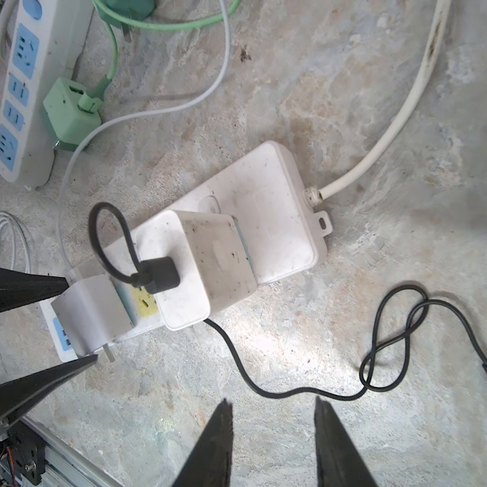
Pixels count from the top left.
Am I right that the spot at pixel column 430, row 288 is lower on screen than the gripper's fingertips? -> No.
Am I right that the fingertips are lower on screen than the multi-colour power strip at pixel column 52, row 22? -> Yes.
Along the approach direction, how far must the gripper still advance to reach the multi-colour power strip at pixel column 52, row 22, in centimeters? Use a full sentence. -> Looking down the gripper's axis, the fingertips are behind the multi-colour power strip at pixel column 52, row 22 by 23.3 cm.
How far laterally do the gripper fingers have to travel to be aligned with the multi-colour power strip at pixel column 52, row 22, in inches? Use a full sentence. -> Compared with the fingertips, the multi-colour power strip at pixel column 52, row 22 sits off to the side by 7.7 in to the left.
